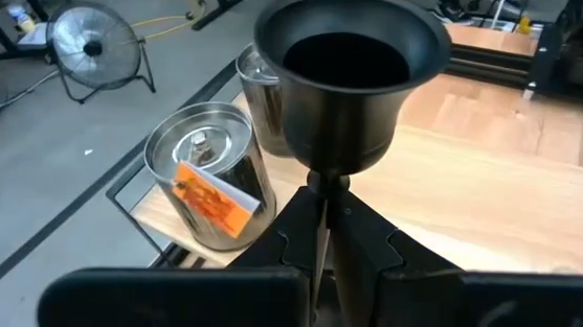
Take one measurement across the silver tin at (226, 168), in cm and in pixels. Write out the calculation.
True size ≈ 7.0 cm
Edge pixels: (173, 204), (258, 147)
Size in the image = √((258 − 173)² + (204 − 147)²) = 102 px
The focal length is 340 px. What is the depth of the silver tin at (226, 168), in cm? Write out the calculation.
Depth = focal length × true size / size in the image = 340 × 7.0 / 102 = 23.3 cm
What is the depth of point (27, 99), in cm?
253.3
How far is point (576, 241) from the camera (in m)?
0.247
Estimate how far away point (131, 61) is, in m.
2.215
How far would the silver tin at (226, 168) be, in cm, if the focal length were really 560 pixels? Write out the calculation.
Depth = focal length × true size / size in the image = 560 × 7.0 / 102 = 38.4 cm
